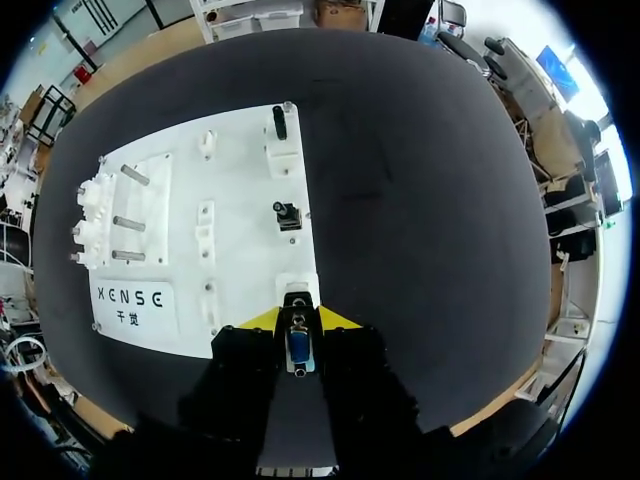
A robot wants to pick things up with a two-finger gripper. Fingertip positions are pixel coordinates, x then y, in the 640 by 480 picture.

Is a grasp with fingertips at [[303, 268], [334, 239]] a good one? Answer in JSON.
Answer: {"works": false, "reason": "misses"}

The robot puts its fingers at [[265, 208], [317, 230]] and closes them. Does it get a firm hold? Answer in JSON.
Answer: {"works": true}

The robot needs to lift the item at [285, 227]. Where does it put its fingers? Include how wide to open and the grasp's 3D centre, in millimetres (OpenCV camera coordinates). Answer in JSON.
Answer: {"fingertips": [[265, 228], [313, 216]], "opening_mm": 40, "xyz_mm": [-15, -10, 172]}

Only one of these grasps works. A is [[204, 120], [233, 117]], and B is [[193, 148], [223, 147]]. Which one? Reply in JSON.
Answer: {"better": "B", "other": "misses"}

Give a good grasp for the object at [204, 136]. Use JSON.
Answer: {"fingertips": [[193, 149], [224, 143]]}

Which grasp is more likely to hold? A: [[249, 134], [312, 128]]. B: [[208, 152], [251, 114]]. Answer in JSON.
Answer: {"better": "A", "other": "misses"}

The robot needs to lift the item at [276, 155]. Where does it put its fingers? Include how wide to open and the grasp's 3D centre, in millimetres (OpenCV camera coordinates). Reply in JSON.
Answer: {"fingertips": [[257, 152], [305, 120]], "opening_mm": 53, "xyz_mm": [-22, -85, 168]}

